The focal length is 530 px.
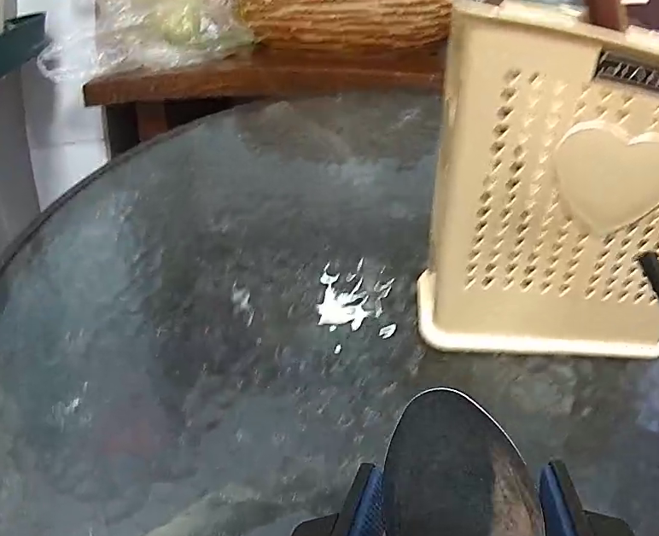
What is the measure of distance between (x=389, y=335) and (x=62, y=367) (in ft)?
0.556

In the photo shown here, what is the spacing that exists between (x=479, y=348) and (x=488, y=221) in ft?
0.225

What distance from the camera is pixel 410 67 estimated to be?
71.1 centimetres

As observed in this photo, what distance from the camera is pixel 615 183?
0.181 m

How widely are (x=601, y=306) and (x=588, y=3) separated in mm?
145

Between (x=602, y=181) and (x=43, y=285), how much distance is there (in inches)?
12.25

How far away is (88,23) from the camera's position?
0.699m

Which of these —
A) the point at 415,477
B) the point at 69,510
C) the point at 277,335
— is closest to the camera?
the point at 415,477

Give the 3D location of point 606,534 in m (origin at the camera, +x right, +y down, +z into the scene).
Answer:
(0.049, 0.048, 0.076)

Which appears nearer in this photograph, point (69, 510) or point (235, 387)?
point (69, 510)

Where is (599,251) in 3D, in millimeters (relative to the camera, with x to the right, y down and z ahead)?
(116, -10, 206)

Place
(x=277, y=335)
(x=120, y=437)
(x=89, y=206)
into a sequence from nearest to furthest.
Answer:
1. (x=120, y=437)
2. (x=277, y=335)
3. (x=89, y=206)

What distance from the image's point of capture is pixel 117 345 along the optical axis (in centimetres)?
25.2

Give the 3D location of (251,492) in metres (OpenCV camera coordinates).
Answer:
(-0.033, 0.082, 0.183)

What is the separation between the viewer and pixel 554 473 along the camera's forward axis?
99mm

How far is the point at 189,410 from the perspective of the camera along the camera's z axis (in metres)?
0.217

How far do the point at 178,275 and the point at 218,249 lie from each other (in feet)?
0.108

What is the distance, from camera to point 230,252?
0.319 meters

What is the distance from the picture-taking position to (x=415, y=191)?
0.388 m

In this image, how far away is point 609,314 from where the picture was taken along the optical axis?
223mm

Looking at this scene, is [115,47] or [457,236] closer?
[457,236]

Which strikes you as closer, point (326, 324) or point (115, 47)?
point (326, 324)

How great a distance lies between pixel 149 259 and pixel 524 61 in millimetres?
241
